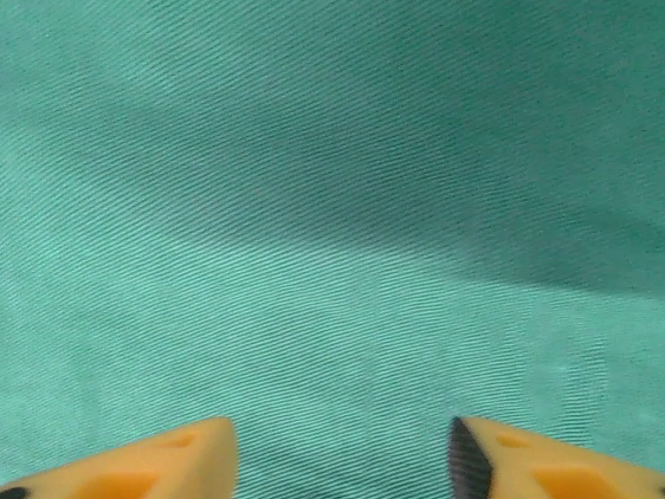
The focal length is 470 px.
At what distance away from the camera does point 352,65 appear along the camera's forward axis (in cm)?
13.4

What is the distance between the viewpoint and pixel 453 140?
0.132 metres

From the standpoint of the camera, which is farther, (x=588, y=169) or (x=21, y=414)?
(x=21, y=414)

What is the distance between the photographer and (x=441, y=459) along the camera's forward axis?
160 millimetres

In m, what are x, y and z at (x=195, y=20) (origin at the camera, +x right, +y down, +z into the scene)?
(-0.041, -0.068, 0.142)

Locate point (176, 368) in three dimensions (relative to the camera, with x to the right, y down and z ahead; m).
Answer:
(-0.059, 0.045, 0.175)

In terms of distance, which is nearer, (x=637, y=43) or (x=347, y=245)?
(x=637, y=43)

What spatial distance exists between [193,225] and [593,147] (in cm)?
12.4

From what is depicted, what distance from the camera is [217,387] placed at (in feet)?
0.569

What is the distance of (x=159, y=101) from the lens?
0.150m

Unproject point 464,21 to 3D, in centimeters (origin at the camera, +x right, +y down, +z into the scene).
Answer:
(3.5, -6.1, 12.5)

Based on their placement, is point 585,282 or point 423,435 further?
point 423,435

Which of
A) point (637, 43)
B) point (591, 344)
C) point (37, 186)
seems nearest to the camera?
point (637, 43)

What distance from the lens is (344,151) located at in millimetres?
141

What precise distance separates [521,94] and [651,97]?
32mm

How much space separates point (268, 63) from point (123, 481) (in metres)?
0.115

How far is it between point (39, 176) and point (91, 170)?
2.2 centimetres

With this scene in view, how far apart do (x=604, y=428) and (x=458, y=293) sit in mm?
65

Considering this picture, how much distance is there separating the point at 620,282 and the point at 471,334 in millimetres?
46

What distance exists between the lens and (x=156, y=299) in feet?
0.556

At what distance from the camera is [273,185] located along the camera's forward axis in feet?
0.489

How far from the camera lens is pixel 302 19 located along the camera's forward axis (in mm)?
135

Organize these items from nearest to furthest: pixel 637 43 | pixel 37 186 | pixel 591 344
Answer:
pixel 637 43
pixel 591 344
pixel 37 186
